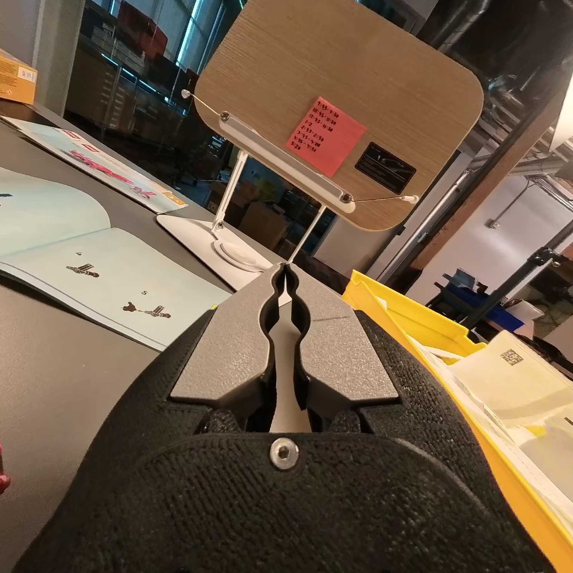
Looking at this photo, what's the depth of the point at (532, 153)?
The point at (532, 153) appears at a camera distance of 2667 mm.
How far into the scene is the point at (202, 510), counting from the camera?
The distance from the camera to the point at (202, 510) is 43 mm.
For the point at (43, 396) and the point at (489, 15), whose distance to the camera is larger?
Between the point at (43, 396) and the point at (489, 15), the greater distance from the camera belongs to the point at (489, 15).
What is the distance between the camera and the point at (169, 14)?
The z-distance from the camera to the point at (169, 14) is 3589 mm.
